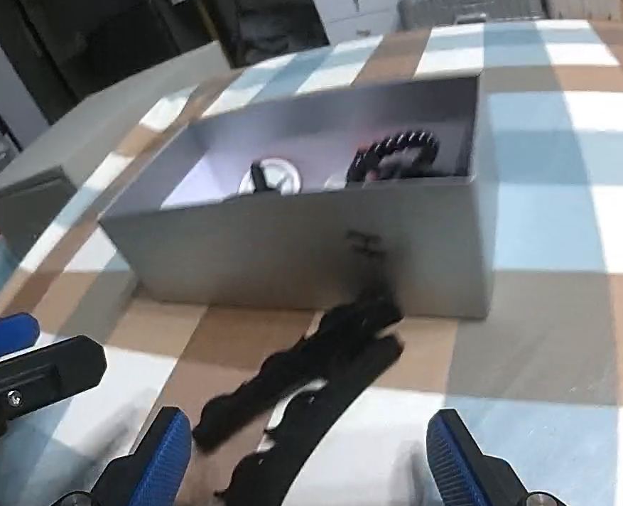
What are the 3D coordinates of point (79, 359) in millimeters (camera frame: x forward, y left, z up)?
(131, 79, -34)

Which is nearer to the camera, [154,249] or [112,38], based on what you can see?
[154,249]

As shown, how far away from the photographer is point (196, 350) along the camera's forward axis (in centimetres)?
20.4

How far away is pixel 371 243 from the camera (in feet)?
0.505

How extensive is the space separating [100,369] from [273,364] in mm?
66

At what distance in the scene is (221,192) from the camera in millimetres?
295

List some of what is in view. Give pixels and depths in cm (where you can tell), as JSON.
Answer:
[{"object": "grey open box", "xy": [299, 248], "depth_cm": 16.8}, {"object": "long black hair clip", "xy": [299, 411], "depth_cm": 15.0}, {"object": "black beaded bracelet", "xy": [395, 152]}]

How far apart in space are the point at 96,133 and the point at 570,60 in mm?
521

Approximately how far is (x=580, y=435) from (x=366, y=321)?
3.51 inches

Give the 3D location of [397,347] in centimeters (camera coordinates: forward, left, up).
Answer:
(15.7, -3.2, -3.4)

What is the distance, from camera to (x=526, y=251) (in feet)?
0.586

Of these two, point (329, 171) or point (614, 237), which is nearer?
point (614, 237)

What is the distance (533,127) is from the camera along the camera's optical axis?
0.250 metres

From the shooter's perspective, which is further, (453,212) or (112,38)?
(112,38)

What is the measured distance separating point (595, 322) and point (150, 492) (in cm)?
15.8

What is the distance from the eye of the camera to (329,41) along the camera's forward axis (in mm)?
1661

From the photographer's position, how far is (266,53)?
1885mm

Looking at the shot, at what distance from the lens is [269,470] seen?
0.435ft
